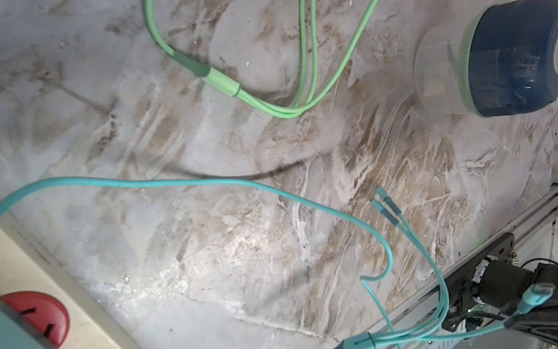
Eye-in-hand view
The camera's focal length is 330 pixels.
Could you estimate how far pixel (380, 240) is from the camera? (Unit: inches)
Approximately 13.1 inches.
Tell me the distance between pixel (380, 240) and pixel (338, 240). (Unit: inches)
Approximately 2.4 inches.
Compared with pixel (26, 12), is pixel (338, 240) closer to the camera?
No.
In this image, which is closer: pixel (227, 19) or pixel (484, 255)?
Pixel (227, 19).
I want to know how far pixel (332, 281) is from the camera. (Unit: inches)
Approximately 12.0 inches.
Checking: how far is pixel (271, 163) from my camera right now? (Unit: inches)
Approximately 10.0 inches.
